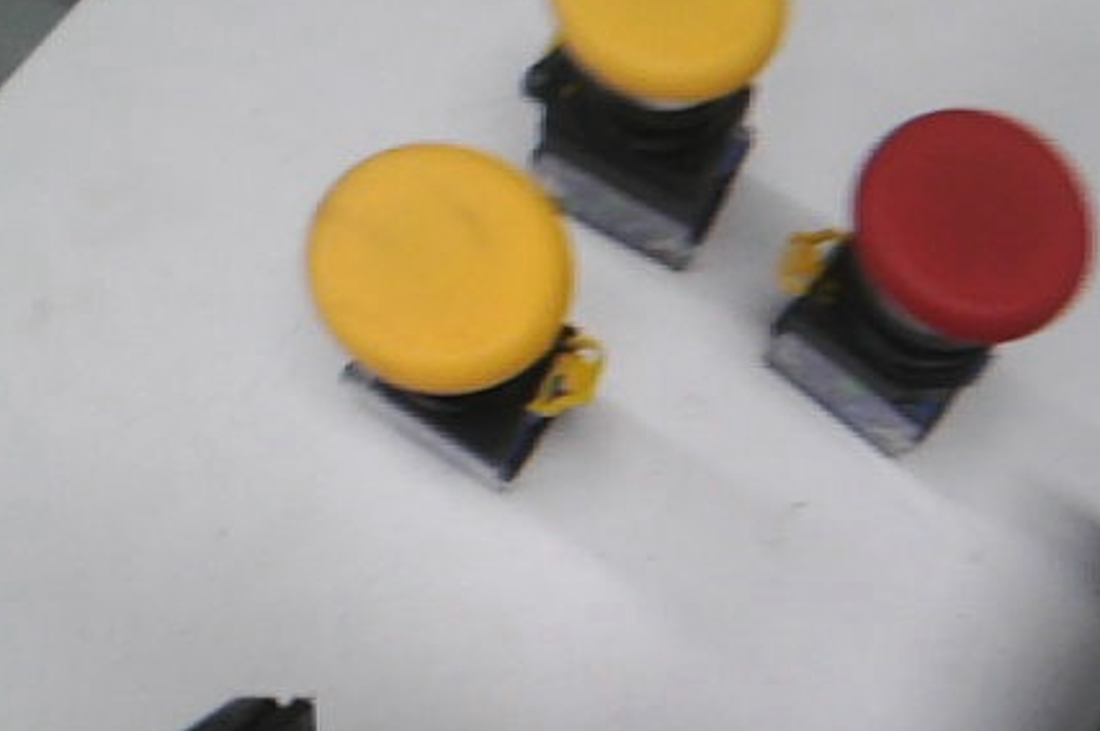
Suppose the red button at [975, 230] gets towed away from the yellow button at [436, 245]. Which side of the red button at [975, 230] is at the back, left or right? left
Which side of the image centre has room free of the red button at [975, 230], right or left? left
